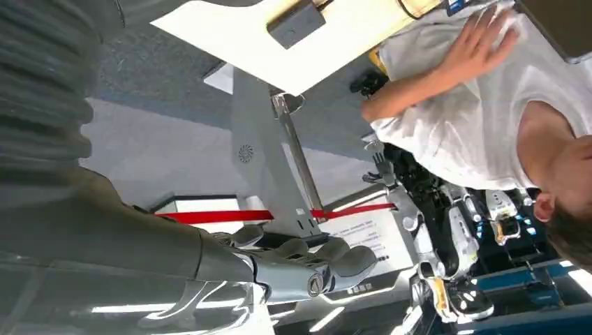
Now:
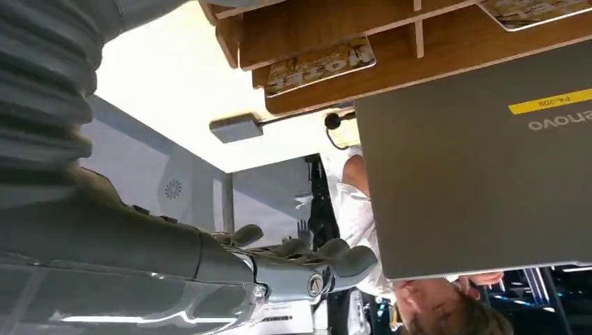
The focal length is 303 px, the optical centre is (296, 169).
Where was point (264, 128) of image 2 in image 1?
[325, 11]
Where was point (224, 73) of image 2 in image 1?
out of view
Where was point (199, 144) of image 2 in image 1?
[260, 58]
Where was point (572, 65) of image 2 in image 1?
out of view
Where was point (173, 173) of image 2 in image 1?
[241, 139]
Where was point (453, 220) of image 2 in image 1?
out of view
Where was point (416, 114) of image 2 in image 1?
out of view
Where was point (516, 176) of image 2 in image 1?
out of view
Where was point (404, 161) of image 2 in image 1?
out of view
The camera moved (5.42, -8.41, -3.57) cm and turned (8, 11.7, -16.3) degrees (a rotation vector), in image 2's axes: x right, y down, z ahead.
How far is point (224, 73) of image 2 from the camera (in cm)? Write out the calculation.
Same point in image 1: out of view, so can't triangulate
Estimated depth ≈ 36.1 cm
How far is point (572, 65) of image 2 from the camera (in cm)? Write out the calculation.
Same point in image 1: out of view, so can't triangulate
Estimated depth ≈ 28.6 cm
